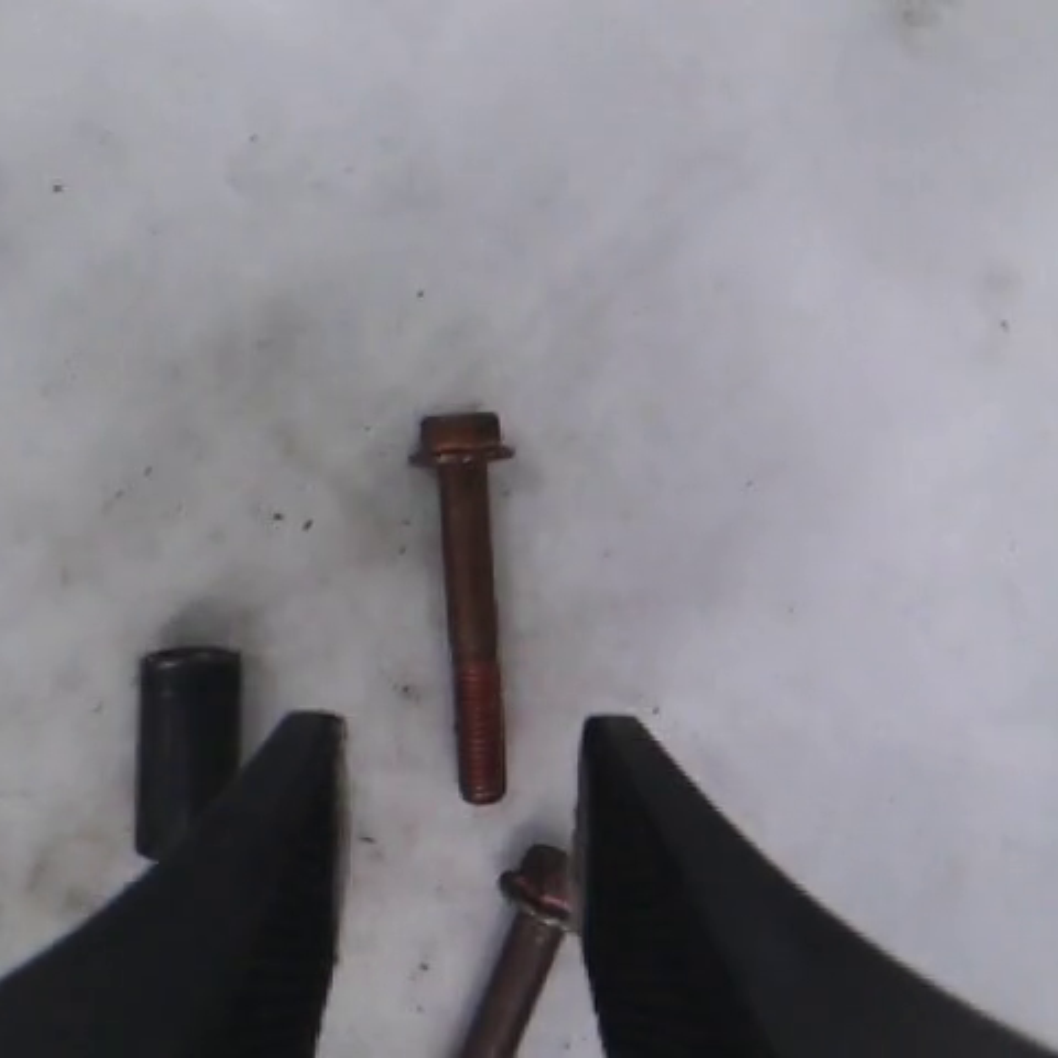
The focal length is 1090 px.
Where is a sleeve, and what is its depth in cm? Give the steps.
Pixel: (188, 748)
Opposite edges: (137, 752), (239, 752)
Span in pixels = 239 - 137 = 102 px
Actual span ~ 1.7 cm
Depth = focal length * actual span / span in pixels = 1090 * 1.7 / 102 = 18.2 cm
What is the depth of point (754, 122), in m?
0.223
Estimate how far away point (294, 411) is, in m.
0.201
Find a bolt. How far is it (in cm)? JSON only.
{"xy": [468, 607], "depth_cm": 19.9}
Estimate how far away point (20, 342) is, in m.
0.190
